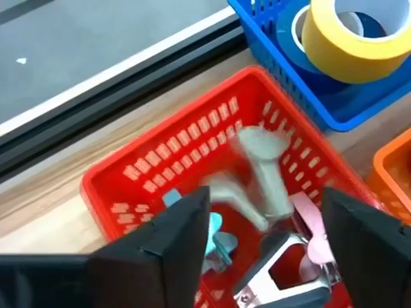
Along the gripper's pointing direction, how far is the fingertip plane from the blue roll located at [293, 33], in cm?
The blue roll located at [293, 33] is 8.5 cm ahead.
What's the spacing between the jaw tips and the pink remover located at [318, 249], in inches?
1.9 in.
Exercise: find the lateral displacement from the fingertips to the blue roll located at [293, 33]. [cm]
2.1 cm right, roughly.
